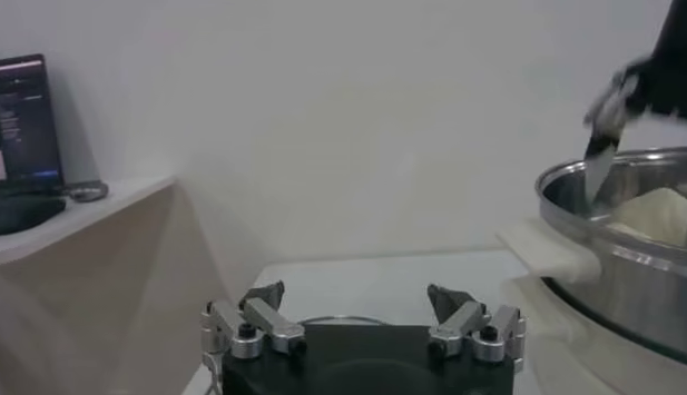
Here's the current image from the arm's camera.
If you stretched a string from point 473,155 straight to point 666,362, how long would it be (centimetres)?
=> I get 46.3 centimetres.
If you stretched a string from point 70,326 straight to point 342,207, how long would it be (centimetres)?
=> I get 74.9 centimetres.
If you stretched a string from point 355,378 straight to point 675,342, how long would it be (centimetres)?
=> I get 22.1 centimetres.
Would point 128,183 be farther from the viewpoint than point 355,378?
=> yes
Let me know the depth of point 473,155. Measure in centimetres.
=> The depth is 65.4 centimetres.
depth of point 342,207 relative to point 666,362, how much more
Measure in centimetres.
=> Around 48.3 centimetres deeper.
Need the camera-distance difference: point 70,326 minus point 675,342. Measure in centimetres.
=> Around 66.3 centimetres, I think.
